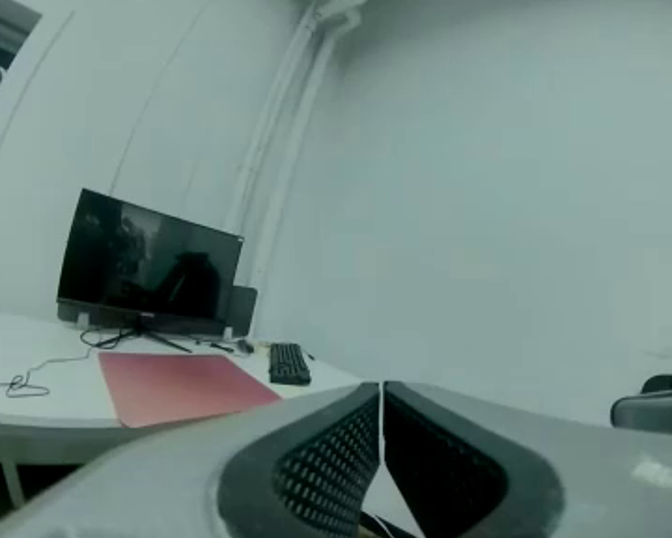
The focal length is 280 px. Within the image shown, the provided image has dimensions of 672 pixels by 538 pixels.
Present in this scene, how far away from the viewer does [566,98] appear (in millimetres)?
823

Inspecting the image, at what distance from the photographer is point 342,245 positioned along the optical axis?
1463 mm

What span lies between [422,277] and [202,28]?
1589 millimetres

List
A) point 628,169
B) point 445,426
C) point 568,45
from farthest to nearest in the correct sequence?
point 568,45 > point 628,169 > point 445,426

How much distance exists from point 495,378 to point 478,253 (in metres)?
0.48

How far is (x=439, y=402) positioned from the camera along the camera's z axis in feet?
0.29

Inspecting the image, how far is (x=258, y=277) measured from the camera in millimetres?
1447

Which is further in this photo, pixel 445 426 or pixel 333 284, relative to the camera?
pixel 333 284

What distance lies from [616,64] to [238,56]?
1.84 metres

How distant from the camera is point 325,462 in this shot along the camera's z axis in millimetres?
76

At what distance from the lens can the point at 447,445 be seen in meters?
0.07

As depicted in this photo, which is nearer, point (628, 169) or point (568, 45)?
point (628, 169)

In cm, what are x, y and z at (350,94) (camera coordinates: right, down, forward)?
(6.3, -116.3, 168.4)

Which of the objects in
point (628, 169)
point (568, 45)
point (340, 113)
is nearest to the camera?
point (628, 169)

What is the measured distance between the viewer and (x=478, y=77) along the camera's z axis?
3.644ft

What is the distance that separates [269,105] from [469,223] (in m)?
1.18

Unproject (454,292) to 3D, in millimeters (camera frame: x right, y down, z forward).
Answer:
(465, 98, 1052)

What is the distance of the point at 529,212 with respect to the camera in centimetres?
90.1

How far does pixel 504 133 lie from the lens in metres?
1.00

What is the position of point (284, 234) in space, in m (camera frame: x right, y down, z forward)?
(-0.294, -0.194, 1.606)

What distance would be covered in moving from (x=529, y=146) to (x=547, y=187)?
0.682ft

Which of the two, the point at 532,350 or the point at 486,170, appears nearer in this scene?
the point at 532,350

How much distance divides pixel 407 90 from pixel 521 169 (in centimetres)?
84.6
